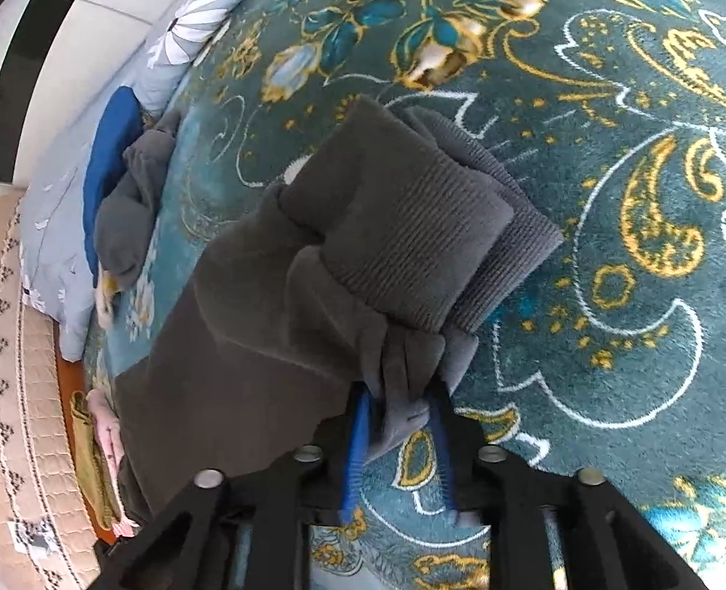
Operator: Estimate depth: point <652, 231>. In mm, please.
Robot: Somewhere near 86 mm.
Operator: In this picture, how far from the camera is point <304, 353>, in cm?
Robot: Its depth is about 13 cm.
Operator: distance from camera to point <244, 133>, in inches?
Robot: Estimated at 10 in.
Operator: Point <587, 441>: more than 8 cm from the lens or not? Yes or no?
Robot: Yes
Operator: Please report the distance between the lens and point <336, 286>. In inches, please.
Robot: About 5 in from the camera.
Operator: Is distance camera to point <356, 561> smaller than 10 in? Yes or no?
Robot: Yes
